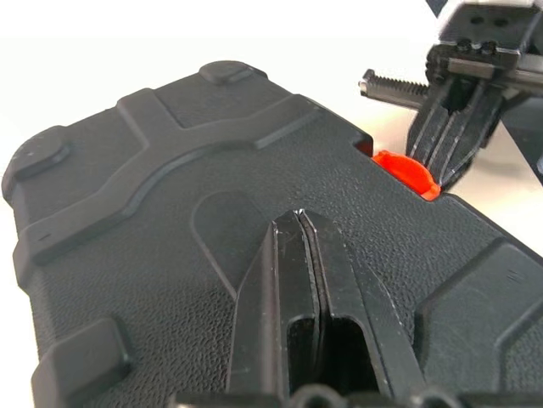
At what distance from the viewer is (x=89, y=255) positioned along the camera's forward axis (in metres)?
0.110

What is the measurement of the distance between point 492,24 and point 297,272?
0.156m

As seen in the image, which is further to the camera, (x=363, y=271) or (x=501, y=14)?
(x=501, y=14)

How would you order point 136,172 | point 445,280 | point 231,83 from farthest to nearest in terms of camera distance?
point 231,83, point 136,172, point 445,280

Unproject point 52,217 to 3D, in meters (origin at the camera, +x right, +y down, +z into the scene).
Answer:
(-0.080, 0.004, 0.122)

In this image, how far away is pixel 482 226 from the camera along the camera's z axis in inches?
4.15

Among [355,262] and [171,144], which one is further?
[171,144]

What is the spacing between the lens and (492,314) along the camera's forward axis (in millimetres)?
88

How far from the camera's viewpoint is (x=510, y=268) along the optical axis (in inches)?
3.83

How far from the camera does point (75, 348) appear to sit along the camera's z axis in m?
0.092

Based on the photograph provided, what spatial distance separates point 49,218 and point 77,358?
0.056 m

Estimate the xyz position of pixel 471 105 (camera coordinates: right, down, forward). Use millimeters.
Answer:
(89, -44, 147)

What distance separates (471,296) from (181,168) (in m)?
0.106

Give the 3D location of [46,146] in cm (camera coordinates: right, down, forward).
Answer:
(-10.1, -2.7, 15.0)

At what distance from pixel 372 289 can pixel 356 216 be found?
46mm

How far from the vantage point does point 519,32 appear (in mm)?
143

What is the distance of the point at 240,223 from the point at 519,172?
0.164m

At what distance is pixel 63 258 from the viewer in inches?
4.35

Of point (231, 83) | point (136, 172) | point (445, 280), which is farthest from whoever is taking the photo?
point (231, 83)

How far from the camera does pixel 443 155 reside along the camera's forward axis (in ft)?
0.471

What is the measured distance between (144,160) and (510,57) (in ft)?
0.523

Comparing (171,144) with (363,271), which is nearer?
(363,271)

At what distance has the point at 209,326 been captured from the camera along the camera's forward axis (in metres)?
0.090
